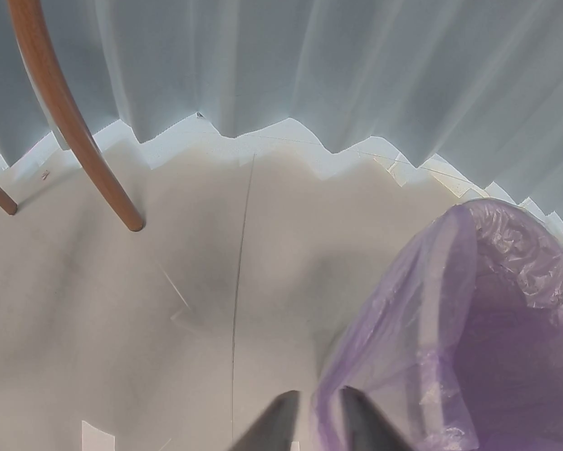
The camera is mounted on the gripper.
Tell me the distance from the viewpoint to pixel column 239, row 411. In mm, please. ~224 millimetres
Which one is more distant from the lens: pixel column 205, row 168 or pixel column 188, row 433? pixel column 205, row 168
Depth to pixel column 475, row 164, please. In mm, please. ~477 millimetres
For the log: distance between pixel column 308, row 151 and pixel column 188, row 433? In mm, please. ~521 millimetres
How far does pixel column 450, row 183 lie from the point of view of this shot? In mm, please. ~533 millimetres
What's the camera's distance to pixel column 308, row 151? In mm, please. ~500 millimetres
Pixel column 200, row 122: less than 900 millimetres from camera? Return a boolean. true
